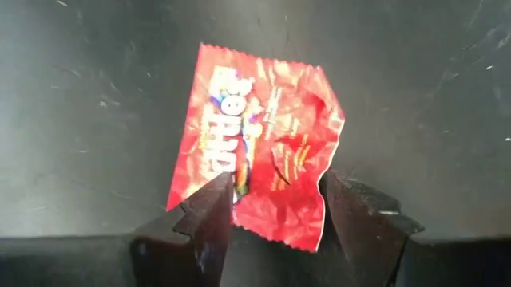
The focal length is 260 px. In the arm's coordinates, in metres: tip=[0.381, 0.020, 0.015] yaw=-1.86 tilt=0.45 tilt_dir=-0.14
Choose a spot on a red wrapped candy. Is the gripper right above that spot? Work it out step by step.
Red wrapped candy: pixel (259, 143)
Going straight down, the gripper lands at: (278, 184)
Gap right in the picture ≈ -0.009 m
Gap up in the picture ≈ 0.018 m
Picture right, in the arm's axes = (cos(yaw), sin(yaw)) = (cos(-1.86), sin(-1.86)) = (-0.285, -0.958)
Picture up, in the arm's axes = (-sin(yaw), cos(yaw)) = (0.958, -0.285)
Move = gap right × picture right + gap up × picture up = -0.009 × (-0.285, -0.958) + 0.018 × (0.958, -0.285) = (0.020, 0.003) m
Target = tip + move = (0.381, 0.020) + (0.020, 0.003) = (0.401, 0.023) m
Length of the move = √(0.020² + 0.003²) = 0.02022 m
Lined up (within 0.02 m)? 0.02022 ≥ 0.02, so no
